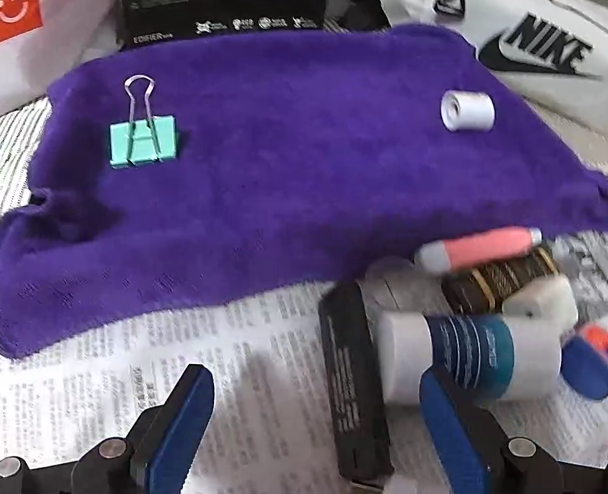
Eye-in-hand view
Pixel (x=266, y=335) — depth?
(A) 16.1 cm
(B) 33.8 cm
A
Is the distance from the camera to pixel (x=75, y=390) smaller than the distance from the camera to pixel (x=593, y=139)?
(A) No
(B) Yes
B
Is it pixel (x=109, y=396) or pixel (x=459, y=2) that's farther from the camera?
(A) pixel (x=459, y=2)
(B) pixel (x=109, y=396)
A
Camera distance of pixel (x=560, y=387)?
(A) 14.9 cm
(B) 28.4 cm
A
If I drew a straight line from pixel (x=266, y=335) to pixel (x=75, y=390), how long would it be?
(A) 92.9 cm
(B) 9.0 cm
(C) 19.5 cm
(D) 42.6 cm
B
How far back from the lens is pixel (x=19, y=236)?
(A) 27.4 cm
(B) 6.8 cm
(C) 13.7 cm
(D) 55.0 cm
C
